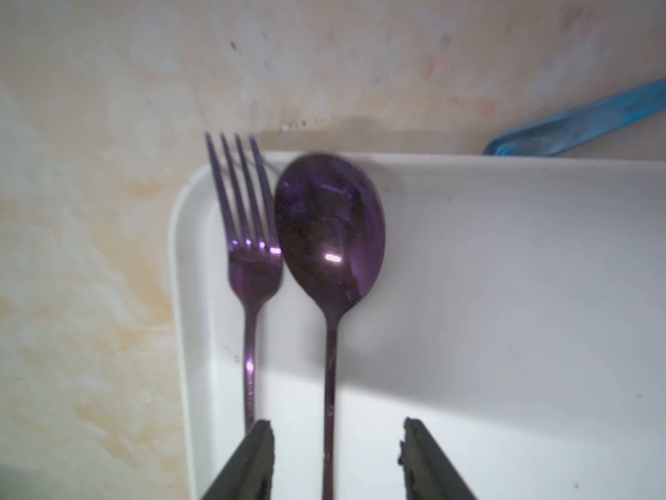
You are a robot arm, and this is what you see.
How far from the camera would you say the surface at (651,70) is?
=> 7.6 cm
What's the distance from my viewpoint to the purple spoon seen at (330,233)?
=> 8.7 cm
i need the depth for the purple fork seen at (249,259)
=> 10.2 cm
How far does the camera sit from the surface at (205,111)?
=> 10.8 cm
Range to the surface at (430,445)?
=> 7.3 cm
